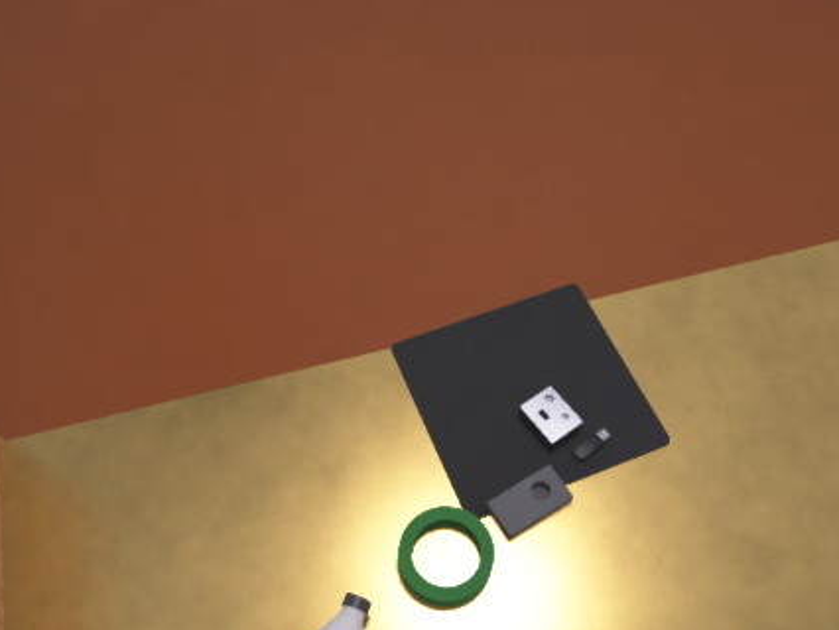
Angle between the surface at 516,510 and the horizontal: 0 deg
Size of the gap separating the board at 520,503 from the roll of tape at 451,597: 1.8 centimetres
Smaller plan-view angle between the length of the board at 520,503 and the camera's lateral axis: 32 deg
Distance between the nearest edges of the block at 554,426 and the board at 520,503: 2.3 centimetres
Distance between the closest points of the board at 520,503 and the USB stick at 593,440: 3.6 centimetres
